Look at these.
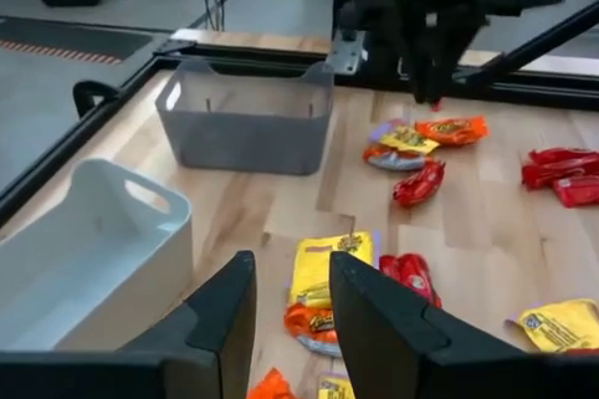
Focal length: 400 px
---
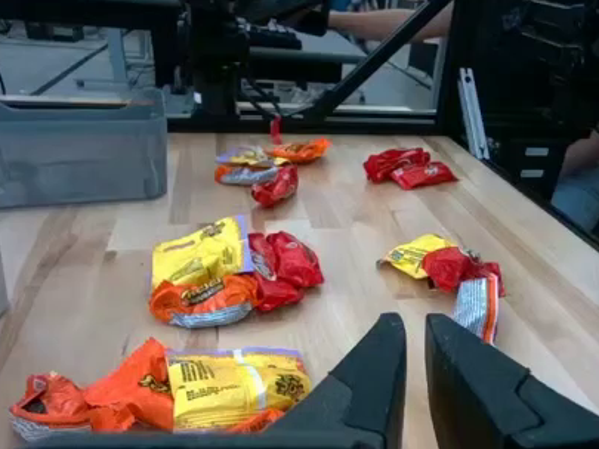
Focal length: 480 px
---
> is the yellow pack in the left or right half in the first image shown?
right
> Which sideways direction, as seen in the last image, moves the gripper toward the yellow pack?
left
